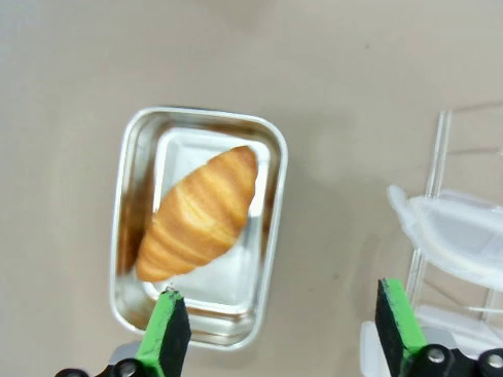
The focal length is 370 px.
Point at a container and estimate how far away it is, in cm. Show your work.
Location: (169, 142)
Opposite edges: (114, 215), (275, 238)
Apparent size = √((275 - 114)² + (238 - 215)²) = 163 px
Real size ≈ 13.9 cm
Distance = focal length · real size / apparent size = 370 · 13.9 / 163 = 31.6 cm
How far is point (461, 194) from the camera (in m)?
0.331
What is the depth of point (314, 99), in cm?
32.5
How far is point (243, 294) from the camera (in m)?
0.340
